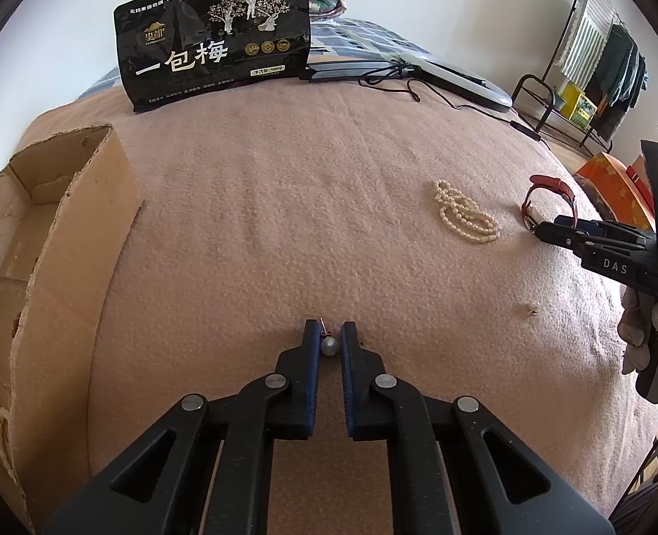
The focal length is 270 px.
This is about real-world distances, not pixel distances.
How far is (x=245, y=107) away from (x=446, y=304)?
0.252 m

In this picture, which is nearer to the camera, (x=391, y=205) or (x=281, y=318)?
(x=281, y=318)

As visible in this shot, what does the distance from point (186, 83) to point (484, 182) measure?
0.339 meters

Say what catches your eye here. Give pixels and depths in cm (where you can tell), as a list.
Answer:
- pink blanket-covered bed (284, 213): 16.0 cm
- small grey-white pearl stud earring (328, 346): 11.7 cm
- open brown cardboard box (80, 230)

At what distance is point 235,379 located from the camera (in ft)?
0.353

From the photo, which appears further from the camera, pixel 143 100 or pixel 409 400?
pixel 143 100

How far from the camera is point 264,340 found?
0.119 meters

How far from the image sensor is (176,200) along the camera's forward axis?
0.510 ft

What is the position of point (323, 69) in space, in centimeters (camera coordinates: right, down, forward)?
(-0.6, -24.3, 26.4)

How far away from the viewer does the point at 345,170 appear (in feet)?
0.617

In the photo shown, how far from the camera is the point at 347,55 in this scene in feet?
1.376

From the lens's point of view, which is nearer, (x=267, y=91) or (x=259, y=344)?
(x=259, y=344)

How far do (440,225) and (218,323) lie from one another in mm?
151

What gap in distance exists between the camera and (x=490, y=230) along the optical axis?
0.174 metres

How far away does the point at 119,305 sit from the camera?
114 millimetres

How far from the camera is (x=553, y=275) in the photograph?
166 mm

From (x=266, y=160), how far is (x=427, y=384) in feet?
0.589

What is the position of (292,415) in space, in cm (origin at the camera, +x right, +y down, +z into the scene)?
(-1.0, 4.1, 6.6)
